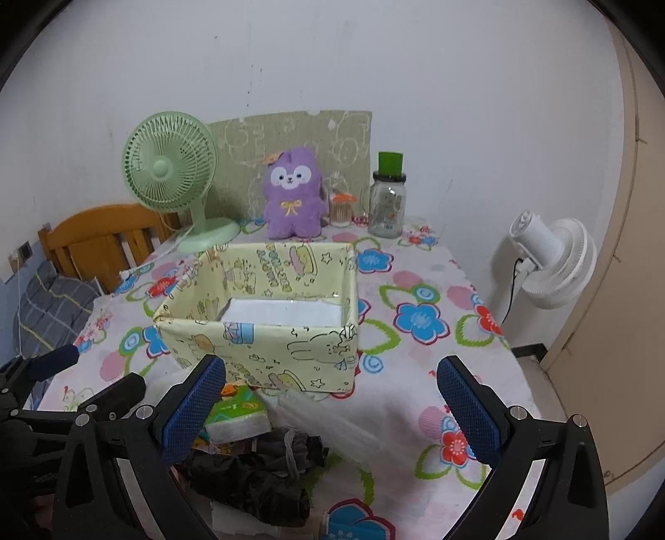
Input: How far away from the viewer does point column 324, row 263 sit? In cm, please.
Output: The depth is 32.6 cm.
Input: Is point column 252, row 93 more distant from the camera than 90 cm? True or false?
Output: False
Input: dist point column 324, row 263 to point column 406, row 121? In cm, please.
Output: Estimated: 46.2 cm.
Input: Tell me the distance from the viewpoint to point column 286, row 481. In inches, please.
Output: Roughly 5.4 in.
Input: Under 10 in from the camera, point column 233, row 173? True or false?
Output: False
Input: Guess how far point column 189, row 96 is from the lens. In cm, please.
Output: Point column 189, row 96 sits about 45.9 cm away.
